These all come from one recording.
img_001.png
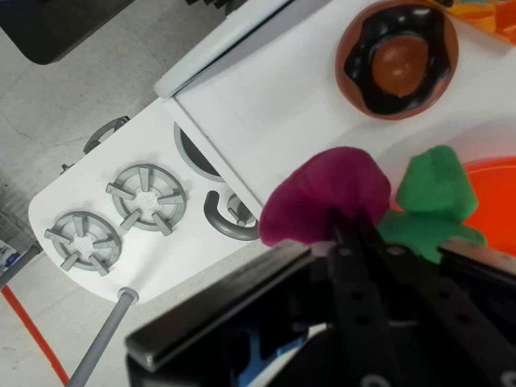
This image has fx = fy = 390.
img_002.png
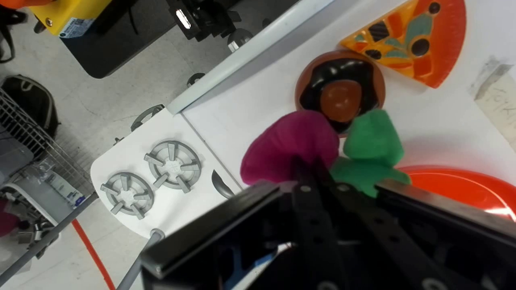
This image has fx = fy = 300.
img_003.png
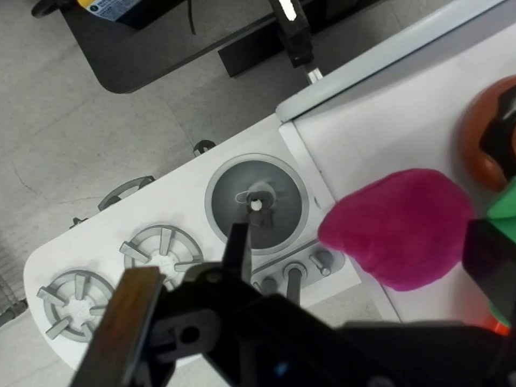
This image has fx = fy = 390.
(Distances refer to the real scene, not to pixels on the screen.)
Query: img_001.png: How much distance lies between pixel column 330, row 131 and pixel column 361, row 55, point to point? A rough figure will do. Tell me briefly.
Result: Approximately 5 cm.
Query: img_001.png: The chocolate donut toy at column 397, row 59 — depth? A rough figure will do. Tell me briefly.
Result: It's 19 cm away.
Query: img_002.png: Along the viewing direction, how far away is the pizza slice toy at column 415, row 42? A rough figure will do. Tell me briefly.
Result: I'd estimate 18 cm.
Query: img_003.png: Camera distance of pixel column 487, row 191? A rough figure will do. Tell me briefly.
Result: It's roughly 19 cm from the lens.
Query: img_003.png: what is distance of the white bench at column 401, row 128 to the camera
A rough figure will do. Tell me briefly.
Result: It's about 20 cm away.
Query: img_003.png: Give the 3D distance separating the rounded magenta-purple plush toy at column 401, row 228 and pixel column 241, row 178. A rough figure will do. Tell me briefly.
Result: Just about 48 cm.
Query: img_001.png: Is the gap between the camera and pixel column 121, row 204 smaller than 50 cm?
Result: No
